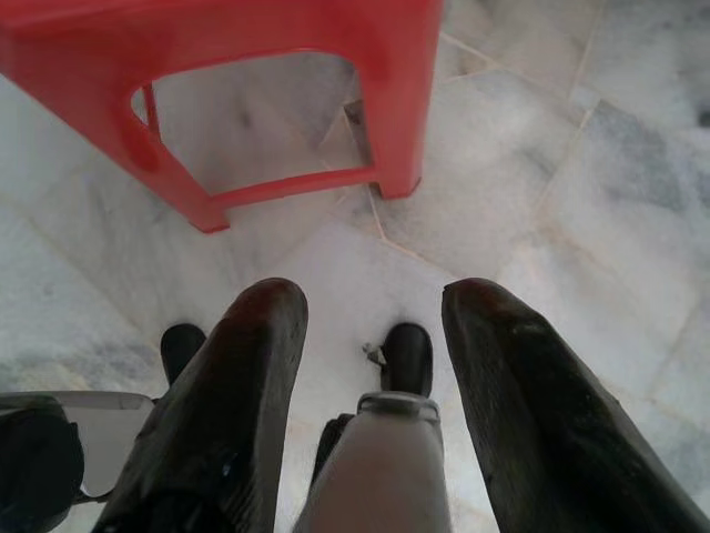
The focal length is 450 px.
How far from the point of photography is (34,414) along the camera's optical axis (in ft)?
0.988

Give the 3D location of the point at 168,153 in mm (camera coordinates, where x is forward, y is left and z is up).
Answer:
(417, 174, 101)

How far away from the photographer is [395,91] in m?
0.331

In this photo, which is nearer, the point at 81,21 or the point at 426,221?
the point at 81,21

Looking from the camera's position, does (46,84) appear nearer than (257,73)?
Yes

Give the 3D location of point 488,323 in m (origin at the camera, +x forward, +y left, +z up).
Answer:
(0.077, -0.023, -0.011)

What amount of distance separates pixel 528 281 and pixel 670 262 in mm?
215

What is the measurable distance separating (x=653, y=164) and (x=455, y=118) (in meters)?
0.307

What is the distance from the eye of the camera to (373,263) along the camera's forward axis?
66.3 cm

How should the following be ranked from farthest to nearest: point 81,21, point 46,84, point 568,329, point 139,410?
point 568,329
point 139,410
point 46,84
point 81,21

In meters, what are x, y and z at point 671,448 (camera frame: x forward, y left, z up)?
(0.644, -0.465, -0.271)

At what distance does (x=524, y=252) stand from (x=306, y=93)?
1.329 ft

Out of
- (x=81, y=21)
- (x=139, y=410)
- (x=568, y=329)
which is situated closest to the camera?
(x=81, y=21)

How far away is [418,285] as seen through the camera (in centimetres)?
66.1

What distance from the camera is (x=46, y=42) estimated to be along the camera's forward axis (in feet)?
0.765

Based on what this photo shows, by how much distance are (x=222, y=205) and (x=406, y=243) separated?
26.9cm

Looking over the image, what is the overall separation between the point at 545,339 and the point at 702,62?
83.9 cm

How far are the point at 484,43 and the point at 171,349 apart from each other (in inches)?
25.73

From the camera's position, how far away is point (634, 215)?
66.1 cm

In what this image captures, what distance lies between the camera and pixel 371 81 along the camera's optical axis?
0.313m

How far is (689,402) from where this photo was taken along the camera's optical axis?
2.122 ft

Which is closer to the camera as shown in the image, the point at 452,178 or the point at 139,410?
the point at 139,410

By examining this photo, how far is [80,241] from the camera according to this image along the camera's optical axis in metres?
0.677
